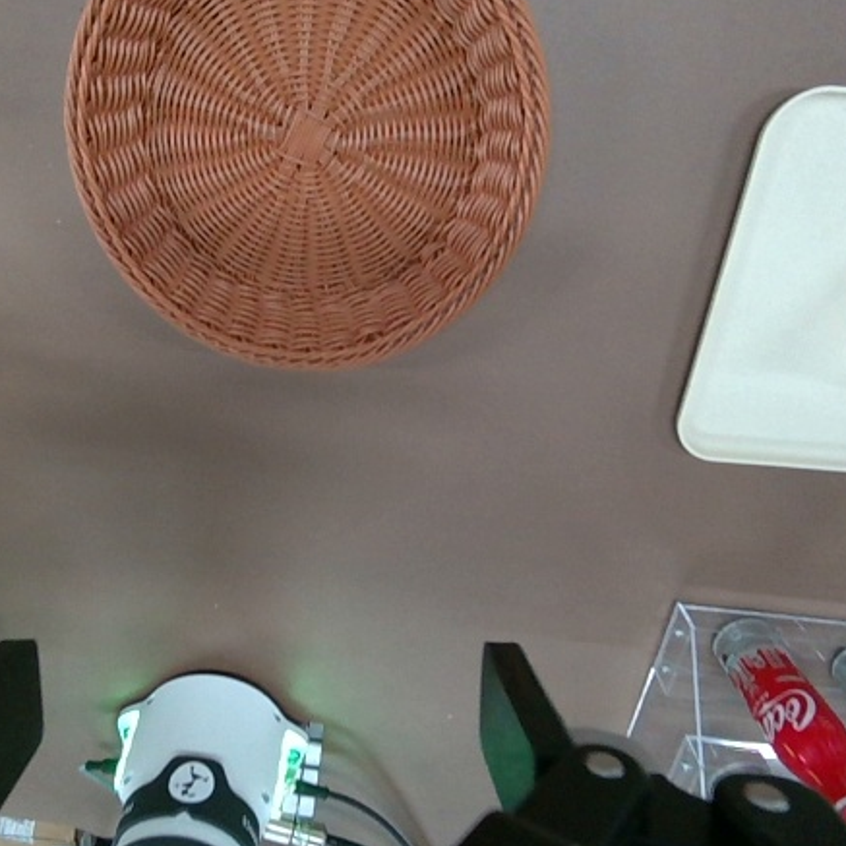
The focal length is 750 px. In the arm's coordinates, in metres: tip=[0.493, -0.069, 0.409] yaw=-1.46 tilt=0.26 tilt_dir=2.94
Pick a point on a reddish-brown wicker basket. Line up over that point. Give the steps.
Reddish-brown wicker basket: at (310, 117)
Spot straight below the gripper: (347, 259)
Offset right in the picture ≈ -0.024 m
Offset up in the picture ≈ 0.093 m
Picture right, in the arm's axes = (cos(yaw), sin(yaw)) = (cos(-1.46), sin(-1.46)) = (0.111, -0.994)
Picture up, in the arm's axes = (-sin(yaw), cos(yaw)) = (0.994, 0.111)
Move = offset right × picture right + offset up × picture up = -0.024 × (0.111, -0.994) + 0.093 × (0.994, 0.111) = (0.090, 0.034) m
Target = tip + move = (0.493, -0.069) + (0.090, 0.034) = (0.583, -0.035) m
Length of the move = √(0.090² + 0.034²) = 0.096 m
Lined up to begin with (within 0.02 m)? 0.096 ≥ 0.02, so no
